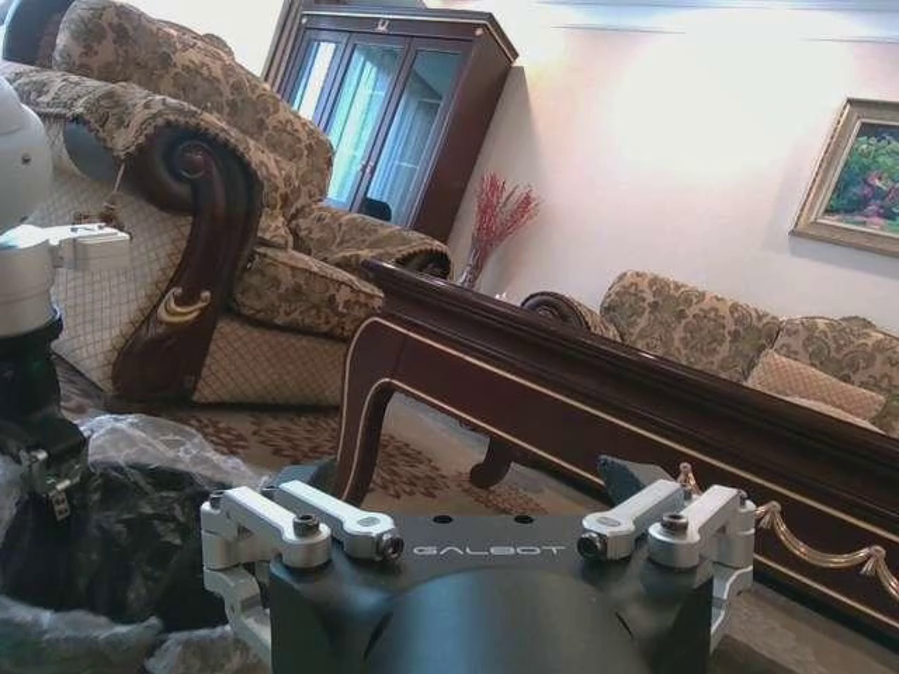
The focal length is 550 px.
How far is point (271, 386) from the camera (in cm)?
151.2
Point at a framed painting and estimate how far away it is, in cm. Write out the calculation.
Position in the image: (850, 207)
Edges: (845, 245), (876, 101)
Apparent size = √((876 − 845)² + (245 − 101)²) = 147 px
Physical size ≈ 67.0 cm
Depth = focal length × physical size / apparent size = 550 × 67.0 / 147 = 250.7 cm
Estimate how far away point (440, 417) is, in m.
2.378
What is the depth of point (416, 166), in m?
3.261
